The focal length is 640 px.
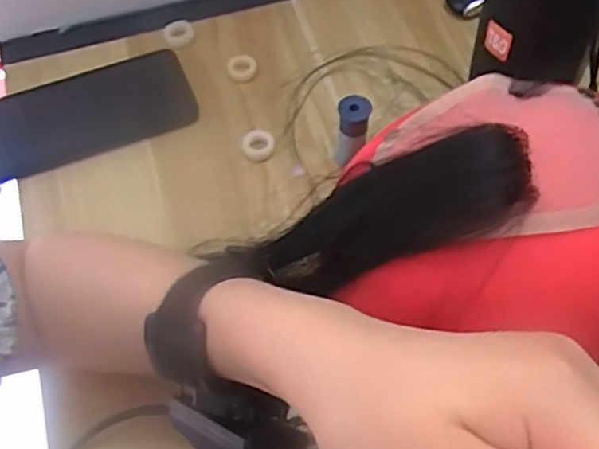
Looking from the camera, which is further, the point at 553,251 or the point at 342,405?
the point at 553,251

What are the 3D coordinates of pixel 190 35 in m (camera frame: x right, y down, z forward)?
(-0.089, -0.152, 0.535)

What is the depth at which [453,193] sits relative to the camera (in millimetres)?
308

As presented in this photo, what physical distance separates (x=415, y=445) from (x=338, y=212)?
7.18 inches

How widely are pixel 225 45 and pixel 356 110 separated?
0.511ft

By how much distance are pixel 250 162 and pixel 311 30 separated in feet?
0.451

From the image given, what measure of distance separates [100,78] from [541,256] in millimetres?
366

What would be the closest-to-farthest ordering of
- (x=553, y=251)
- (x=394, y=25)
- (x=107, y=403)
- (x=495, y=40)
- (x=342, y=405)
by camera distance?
(x=342, y=405) < (x=553, y=251) < (x=107, y=403) < (x=495, y=40) < (x=394, y=25)

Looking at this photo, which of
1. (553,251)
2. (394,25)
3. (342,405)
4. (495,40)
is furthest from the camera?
(394,25)

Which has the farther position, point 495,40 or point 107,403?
point 495,40

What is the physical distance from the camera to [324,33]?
1.760 feet

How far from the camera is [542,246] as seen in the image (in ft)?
0.982

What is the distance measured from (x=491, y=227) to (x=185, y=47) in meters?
0.328

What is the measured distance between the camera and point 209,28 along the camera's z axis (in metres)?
0.545

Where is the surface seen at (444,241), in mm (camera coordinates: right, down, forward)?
(70, 9, 309)

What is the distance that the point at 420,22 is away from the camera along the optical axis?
1.762ft

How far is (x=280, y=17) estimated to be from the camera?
0.550 meters

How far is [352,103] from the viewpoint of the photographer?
432 millimetres

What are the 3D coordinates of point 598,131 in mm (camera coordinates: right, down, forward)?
(145, -44, 319)

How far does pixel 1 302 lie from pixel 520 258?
0.249 m

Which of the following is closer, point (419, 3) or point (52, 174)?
point (52, 174)

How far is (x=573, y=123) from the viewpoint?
12.70 inches

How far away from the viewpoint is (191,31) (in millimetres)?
536
